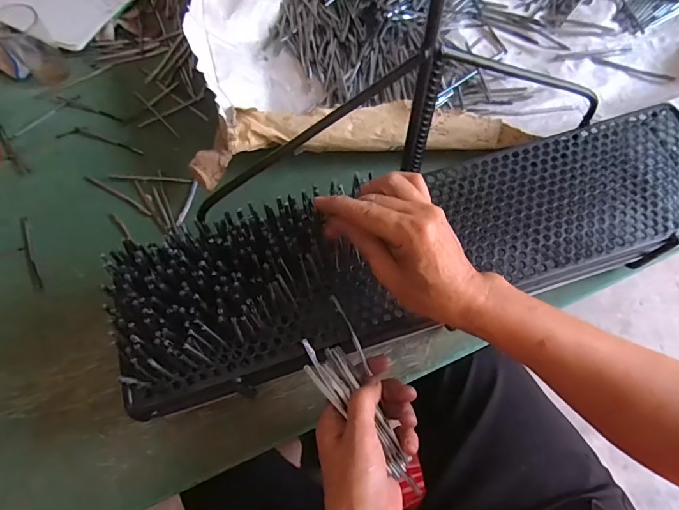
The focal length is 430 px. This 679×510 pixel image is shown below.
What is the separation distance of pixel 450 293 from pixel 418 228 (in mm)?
54

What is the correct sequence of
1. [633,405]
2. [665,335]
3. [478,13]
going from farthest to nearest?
1. [665,335]
2. [478,13]
3. [633,405]

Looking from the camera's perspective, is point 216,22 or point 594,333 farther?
point 216,22

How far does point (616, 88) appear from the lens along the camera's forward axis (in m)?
0.571

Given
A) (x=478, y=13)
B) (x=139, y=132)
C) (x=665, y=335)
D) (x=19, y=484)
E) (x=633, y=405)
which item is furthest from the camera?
(x=665, y=335)

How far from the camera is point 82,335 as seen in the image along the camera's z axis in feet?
1.537

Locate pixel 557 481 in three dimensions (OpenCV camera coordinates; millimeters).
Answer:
(211, 219, 416)

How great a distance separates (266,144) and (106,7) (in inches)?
14.40

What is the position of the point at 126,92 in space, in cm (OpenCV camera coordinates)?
(-29.1, -22.2, 59.7)

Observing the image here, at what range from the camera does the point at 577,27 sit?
24.49 inches

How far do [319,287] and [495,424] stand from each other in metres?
0.241

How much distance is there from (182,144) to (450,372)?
1.433ft

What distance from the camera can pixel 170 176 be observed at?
0.542 metres

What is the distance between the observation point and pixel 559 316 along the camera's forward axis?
30.8 cm

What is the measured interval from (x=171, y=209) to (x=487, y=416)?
43.1 cm

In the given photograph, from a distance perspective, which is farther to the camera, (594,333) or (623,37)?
(623,37)

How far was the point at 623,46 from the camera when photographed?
59.6 cm

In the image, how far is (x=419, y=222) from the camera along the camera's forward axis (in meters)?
0.286

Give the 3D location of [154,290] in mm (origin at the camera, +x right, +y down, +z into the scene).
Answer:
(-150, 29, 355)

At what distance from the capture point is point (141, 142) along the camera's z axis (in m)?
0.567

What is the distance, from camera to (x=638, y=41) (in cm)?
60.0

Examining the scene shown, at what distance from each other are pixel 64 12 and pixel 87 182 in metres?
0.292

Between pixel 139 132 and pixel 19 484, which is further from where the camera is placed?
pixel 139 132
